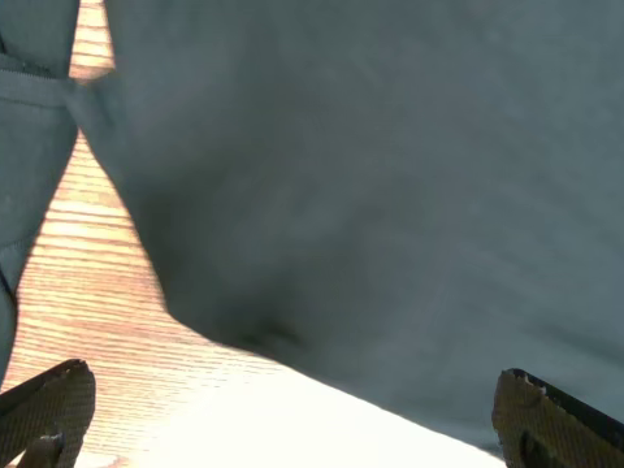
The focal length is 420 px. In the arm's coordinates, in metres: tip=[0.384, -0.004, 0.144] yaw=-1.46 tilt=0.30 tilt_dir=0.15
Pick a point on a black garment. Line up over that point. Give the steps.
Black garment: pixel (408, 170)
Going straight down, the gripper lands at: (297, 252)
Error right in the image ≈ 0.062 m
Error up in the image ≈ 0.047 m
Image right, in the arm's axes = (cos(yaw), sin(yaw)) = (cos(-1.46), sin(-1.46)) = (0.111, -0.994)
Image up, in the arm's axes = (-sin(yaw), cos(yaw)) = (0.994, 0.111)
Move = error right × image right + error up × image up = 0.062 × (0.111, -0.994) + 0.047 × (0.994, 0.111) = (0.054, -0.056) m
New position = tip + move = (0.384, -0.004) + (0.054, -0.056) = (0.438, -0.060) m
Length of the move = √(0.054² + (-0.056)²) = 0.078 m
Lined up before moving (within 0.02 m)? 0.078 ≥ 0.02, so no
